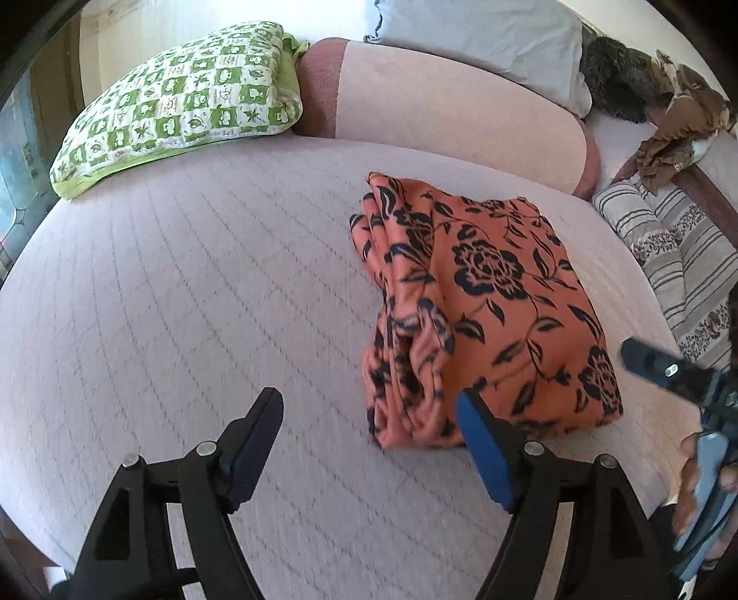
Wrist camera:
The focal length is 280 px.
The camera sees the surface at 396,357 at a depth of 17.2cm.
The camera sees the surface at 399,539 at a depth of 13.2cm.
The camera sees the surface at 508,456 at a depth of 6.8cm.
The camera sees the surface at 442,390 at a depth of 14.2cm.
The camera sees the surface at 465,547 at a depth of 13.0cm.
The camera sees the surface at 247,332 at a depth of 20.3cm.
